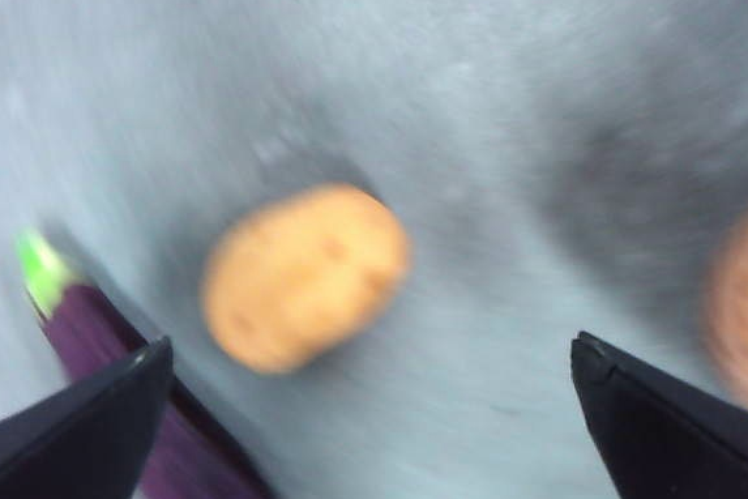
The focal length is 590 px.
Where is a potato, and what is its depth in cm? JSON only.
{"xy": [302, 277], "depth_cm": 24.0}
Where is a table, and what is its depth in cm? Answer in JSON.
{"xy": [495, 156], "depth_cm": 30.4}
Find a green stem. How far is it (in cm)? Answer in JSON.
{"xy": [38, 263], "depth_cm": 27.1}
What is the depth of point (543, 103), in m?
0.31
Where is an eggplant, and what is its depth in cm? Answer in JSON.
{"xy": [192, 466], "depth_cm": 24.0}
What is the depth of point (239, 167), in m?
0.31
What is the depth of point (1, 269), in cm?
30.3
